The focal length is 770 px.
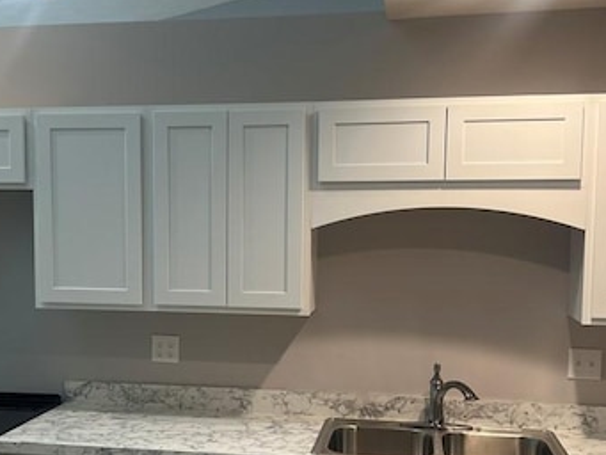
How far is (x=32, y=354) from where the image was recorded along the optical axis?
10.4 feet

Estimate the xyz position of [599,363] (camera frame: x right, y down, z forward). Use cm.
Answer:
(107, 50, 289)

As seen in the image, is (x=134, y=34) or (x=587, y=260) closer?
(x=587, y=260)

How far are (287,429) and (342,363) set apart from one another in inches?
14.0

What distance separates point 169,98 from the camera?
3.11m

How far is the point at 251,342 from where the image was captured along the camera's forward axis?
3059 mm

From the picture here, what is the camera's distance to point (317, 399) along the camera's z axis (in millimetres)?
3010

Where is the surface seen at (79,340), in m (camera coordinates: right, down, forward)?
(-0.94, 0.47, 3.14)

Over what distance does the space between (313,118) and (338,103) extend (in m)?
0.10

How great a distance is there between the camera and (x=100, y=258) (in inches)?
110

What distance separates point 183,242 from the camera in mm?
2779

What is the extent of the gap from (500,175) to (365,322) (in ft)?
2.53

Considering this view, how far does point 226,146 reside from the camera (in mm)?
2755

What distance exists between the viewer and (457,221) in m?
2.96

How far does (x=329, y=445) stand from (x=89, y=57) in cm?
181

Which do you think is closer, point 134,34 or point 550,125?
point 550,125

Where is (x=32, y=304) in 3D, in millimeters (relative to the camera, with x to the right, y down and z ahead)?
(-1132, 322, 3142)

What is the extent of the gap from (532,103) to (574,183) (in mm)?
292

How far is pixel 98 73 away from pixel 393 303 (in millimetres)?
1500

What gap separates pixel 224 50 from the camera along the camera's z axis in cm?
309
